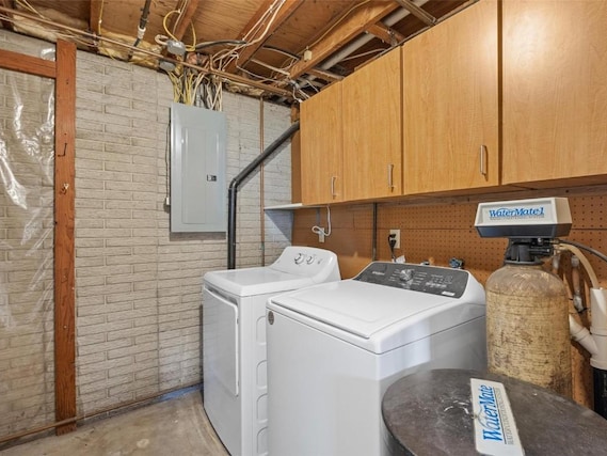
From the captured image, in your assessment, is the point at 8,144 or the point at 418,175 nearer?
the point at 418,175

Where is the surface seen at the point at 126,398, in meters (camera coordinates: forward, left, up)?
(2.35, 1.29, -1.25)

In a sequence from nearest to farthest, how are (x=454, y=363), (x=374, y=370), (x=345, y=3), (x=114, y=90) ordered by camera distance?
(x=374, y=370) < (x=454, y=363) < (x=345, y=3) < (x=114, y=90)

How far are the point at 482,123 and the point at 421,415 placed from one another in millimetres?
1082

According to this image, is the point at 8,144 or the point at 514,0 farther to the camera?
the point at 8,144

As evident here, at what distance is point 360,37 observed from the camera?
2159mm

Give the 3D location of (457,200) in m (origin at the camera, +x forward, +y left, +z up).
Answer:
(1.73, -0.86, 0.16)

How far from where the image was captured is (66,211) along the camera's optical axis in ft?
7.07

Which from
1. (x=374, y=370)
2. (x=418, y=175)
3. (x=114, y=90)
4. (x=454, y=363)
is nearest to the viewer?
(x=374, y=370)

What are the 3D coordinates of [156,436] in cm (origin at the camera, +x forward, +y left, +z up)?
(211, 96, -137)

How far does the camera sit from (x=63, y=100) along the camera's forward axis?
214 centimetres

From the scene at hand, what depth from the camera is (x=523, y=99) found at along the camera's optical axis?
3.65 ft

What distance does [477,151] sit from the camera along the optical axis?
1.26m

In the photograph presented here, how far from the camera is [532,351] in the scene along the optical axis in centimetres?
101

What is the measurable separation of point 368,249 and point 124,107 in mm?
2066

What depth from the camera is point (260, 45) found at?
2.23 meters

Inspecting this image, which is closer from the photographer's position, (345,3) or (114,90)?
(345,3)

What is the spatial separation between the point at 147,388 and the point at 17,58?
2.37m

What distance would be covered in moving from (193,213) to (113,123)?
0.83 m

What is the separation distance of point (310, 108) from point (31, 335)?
2.37 m

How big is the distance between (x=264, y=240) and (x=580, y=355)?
2.35m

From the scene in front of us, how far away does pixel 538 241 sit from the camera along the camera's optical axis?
105 centimetres

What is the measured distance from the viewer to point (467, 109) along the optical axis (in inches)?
50.2
